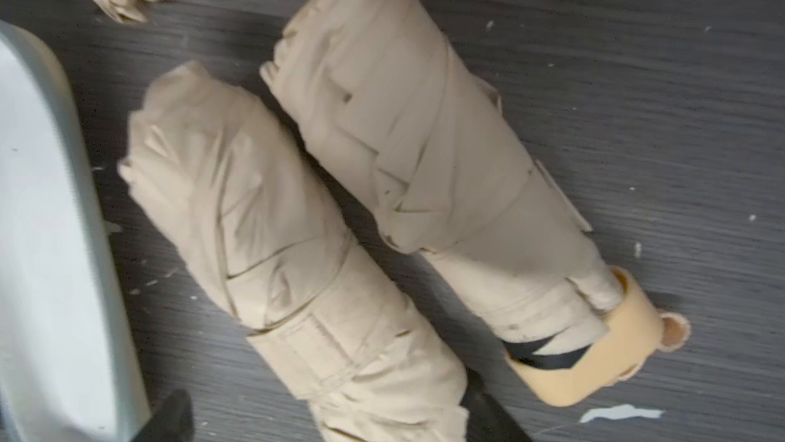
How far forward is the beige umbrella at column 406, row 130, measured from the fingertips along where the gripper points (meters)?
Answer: 0.049m
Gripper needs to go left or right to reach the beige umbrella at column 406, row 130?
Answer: right
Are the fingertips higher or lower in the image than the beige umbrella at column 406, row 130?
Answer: lower
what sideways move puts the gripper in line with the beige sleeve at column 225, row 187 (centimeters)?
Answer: 3.6cm left
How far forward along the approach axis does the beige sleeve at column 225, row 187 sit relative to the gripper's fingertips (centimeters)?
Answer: 4.5cm
